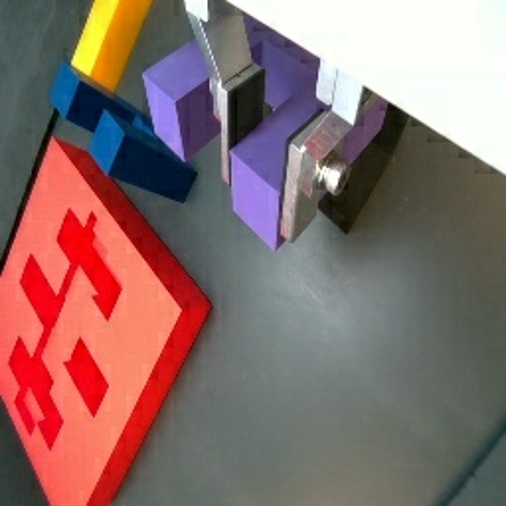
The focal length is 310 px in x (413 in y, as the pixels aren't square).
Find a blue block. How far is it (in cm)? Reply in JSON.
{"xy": [123, 151], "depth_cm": 24.5}
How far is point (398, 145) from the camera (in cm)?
24.9
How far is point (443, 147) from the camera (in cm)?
23.6
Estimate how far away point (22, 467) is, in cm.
39.8
